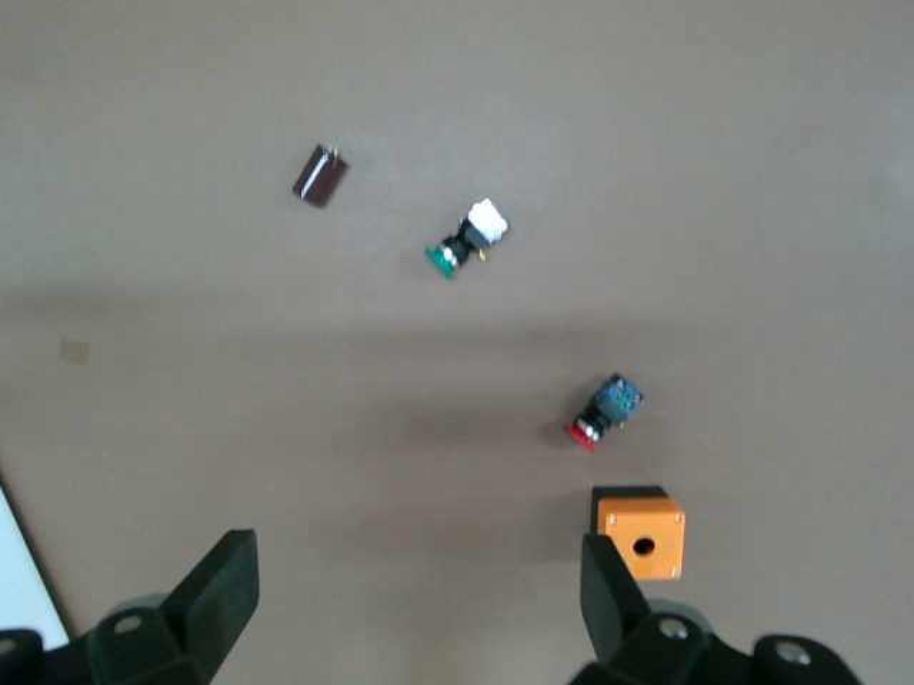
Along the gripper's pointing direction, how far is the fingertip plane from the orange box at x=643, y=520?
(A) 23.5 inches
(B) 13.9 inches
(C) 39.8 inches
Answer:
B
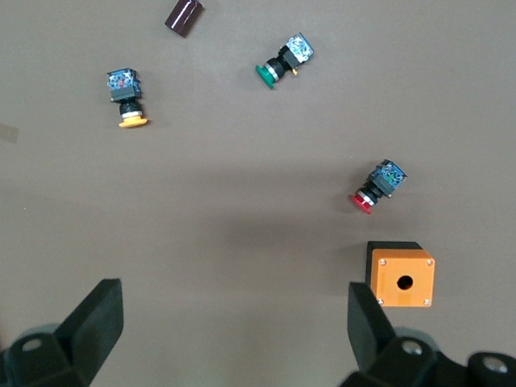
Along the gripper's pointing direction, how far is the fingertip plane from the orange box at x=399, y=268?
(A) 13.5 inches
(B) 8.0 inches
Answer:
A
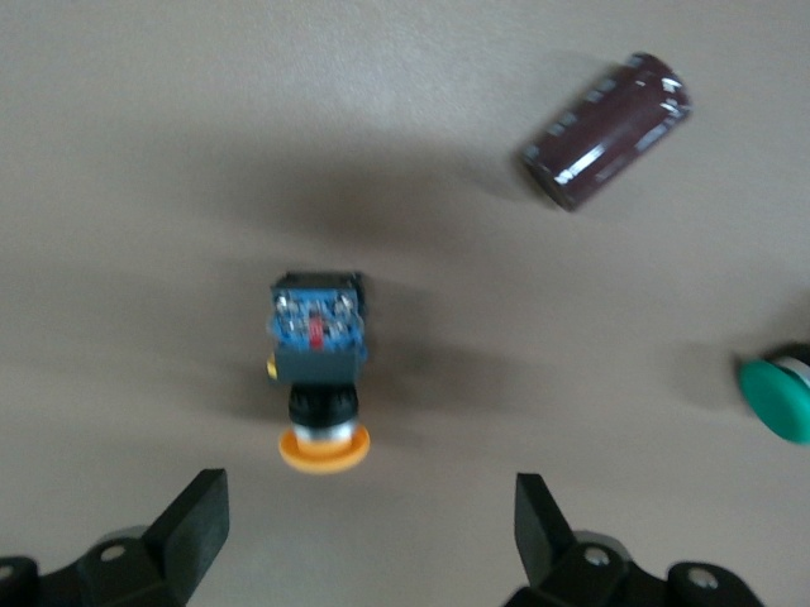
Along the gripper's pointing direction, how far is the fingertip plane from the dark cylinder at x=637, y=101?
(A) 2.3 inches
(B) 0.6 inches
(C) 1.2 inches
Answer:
B
